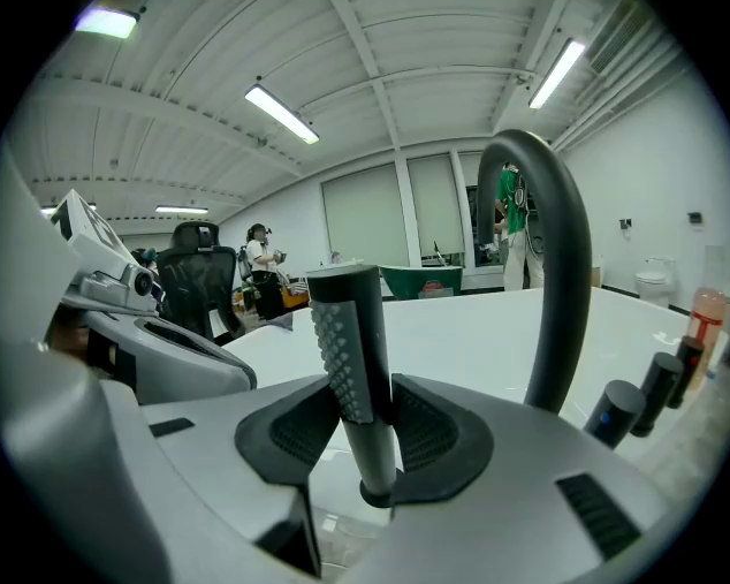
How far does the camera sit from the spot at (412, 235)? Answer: around 2910 mm
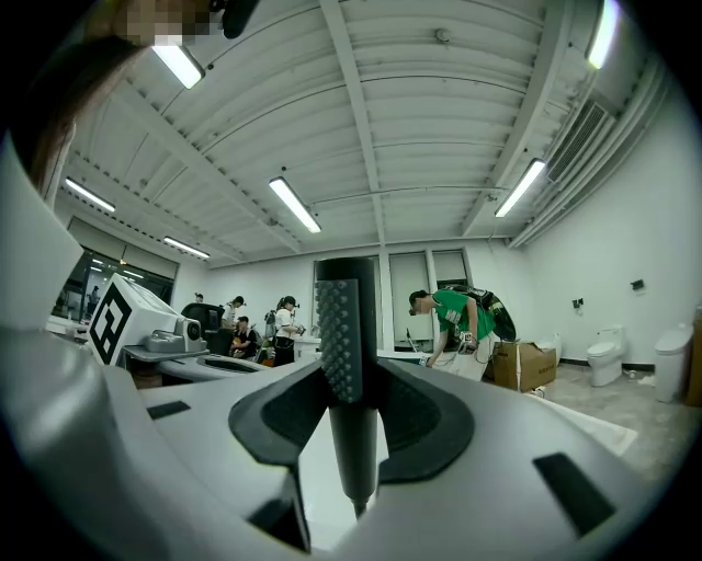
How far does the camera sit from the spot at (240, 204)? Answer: around 2075 mm
